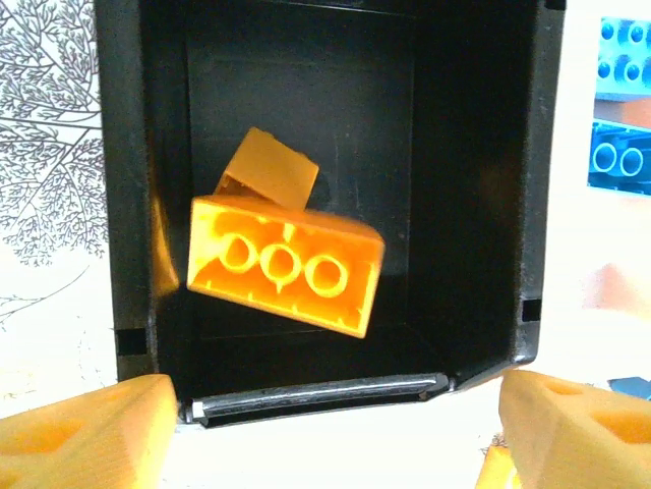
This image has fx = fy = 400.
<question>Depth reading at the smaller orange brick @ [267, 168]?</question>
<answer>It's roughly 15 centimetres from the lens.</answer>
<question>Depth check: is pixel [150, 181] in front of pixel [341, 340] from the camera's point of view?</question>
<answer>yes</answer>
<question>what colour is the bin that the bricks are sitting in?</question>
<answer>the bin is black.</answer>
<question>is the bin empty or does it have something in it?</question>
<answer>it has a couple of toy bricks in it.</answer>
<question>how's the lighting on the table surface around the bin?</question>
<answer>very bright and washed out</answer>
